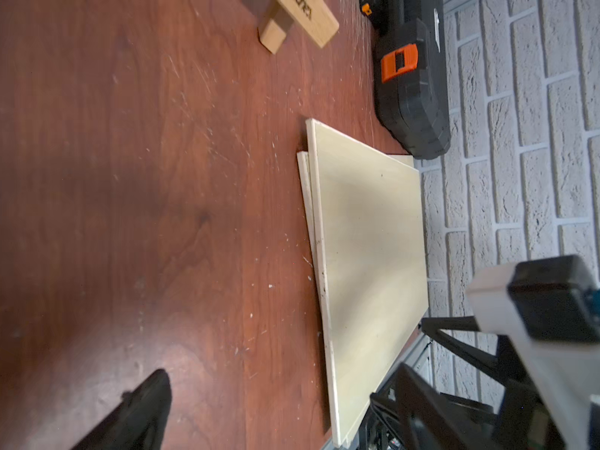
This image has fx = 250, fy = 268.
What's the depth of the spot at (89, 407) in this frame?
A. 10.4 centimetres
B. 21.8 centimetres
A
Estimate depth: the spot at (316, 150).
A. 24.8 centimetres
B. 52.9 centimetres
A
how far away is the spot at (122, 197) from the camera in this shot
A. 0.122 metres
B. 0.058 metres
A
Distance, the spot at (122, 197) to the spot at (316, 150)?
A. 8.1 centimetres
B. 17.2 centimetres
B
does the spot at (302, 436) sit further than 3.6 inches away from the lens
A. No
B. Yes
B
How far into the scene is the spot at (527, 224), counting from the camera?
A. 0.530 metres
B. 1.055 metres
A
